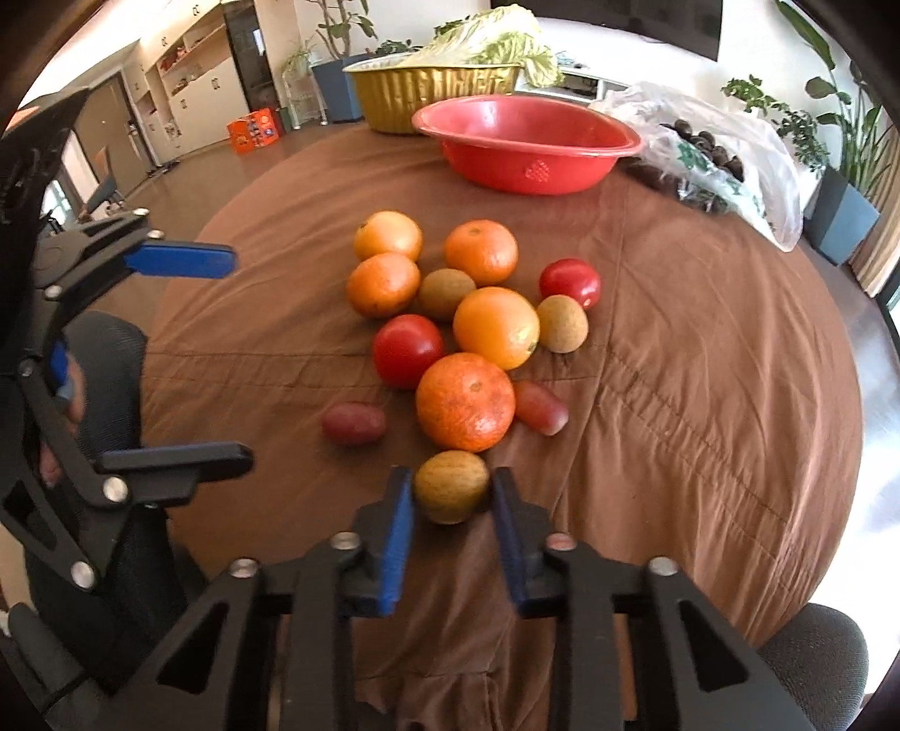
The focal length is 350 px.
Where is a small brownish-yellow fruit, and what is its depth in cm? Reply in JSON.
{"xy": [452, 486], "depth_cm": 10.8}
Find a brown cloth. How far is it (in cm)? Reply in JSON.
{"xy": [703, 348], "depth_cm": 15.5}
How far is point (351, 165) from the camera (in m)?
0.30
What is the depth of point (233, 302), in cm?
19.7
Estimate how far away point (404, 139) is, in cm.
32.9
